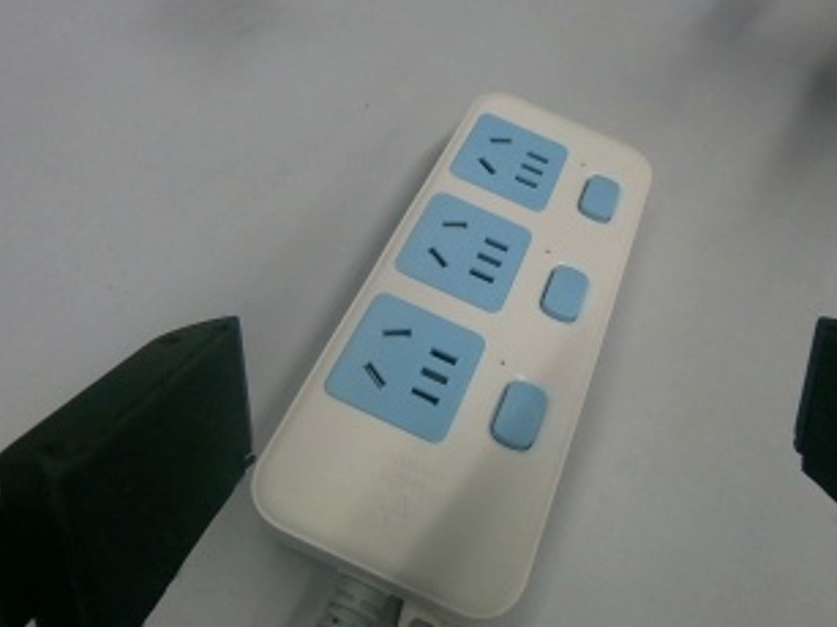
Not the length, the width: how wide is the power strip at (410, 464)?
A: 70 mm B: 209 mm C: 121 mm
A
